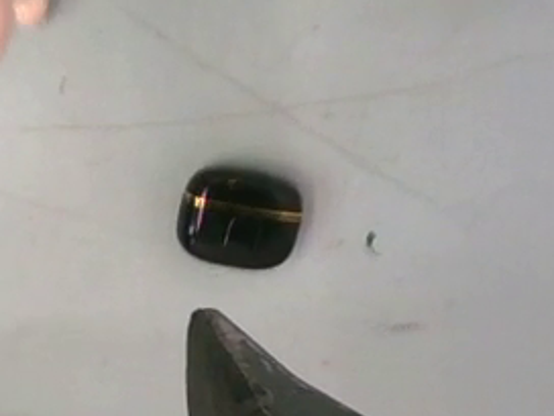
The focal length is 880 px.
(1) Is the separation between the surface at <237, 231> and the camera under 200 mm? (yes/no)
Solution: no
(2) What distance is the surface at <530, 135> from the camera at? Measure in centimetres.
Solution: 43.3
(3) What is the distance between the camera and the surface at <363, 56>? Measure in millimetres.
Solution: 403
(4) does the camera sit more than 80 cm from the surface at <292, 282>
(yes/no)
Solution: no
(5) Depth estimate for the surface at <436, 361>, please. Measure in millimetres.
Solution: 454
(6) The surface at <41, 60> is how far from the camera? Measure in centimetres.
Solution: 36.6
